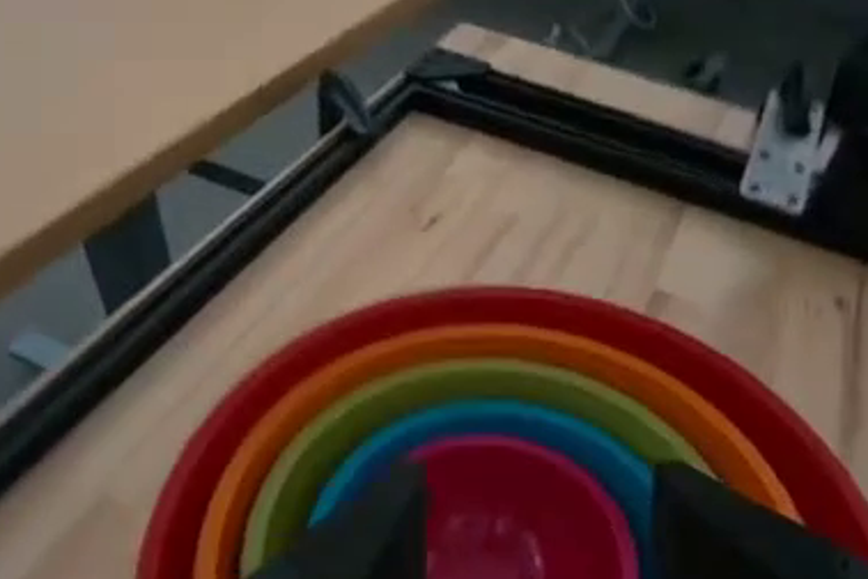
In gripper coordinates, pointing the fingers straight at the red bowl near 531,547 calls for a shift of 1 cm right and 13 cm down.
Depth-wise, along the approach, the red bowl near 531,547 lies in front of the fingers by 18 cm.
